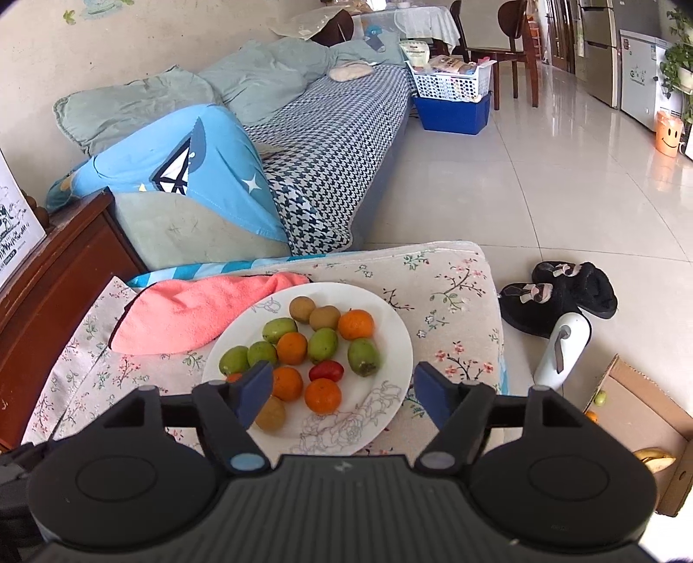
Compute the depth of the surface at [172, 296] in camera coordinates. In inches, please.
15.9 inches

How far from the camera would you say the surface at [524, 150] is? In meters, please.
1.213 meters

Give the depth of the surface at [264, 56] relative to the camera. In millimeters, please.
1111 millimeters

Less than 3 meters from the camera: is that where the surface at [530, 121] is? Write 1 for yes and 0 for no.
1

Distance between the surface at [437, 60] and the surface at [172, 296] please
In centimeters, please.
159.2 centimeters

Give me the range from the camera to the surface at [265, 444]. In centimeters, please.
23.9 centimeters

